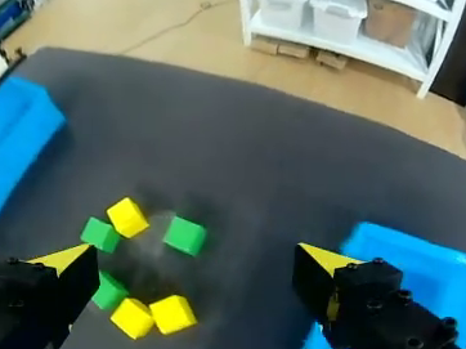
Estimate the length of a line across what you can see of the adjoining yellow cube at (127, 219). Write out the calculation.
Real span ≈ 4.1 cm
Endpoints: (117, 202), (136, 233)
Span in the image = sqrt((136 - 117)^2 + (233 - 202)^2) = 36 px
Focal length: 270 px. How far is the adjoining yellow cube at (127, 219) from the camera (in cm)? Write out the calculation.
Depth = focal length * real span / span in the image = 270 * 4.1 / 36 = 30.8 cm
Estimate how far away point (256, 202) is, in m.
0.30
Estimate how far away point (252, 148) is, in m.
0.34
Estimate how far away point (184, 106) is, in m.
0.40
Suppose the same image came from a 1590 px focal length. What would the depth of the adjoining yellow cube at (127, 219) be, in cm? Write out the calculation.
Depth = focal length * real span / span in the image = 1590 * 4.1 / 36 = 181.1 cm
